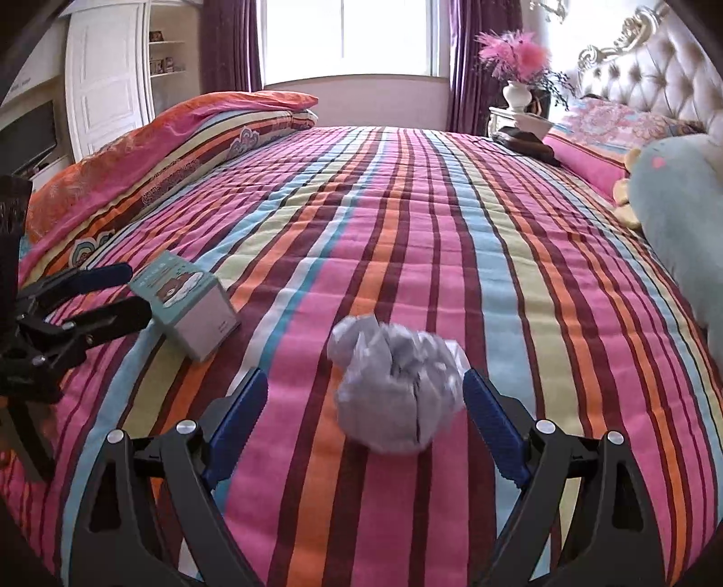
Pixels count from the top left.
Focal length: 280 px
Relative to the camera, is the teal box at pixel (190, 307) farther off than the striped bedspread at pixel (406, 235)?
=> no
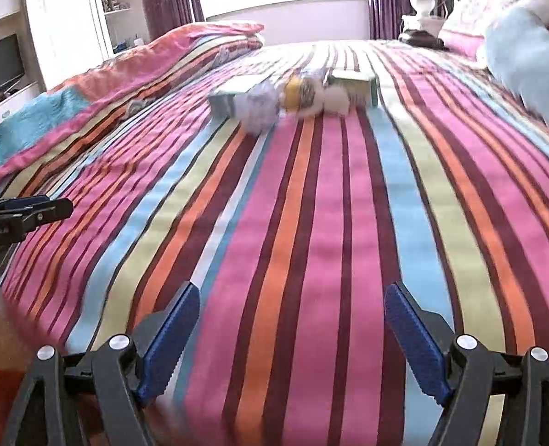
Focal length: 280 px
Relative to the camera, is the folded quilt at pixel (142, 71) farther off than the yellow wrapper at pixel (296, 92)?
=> yes
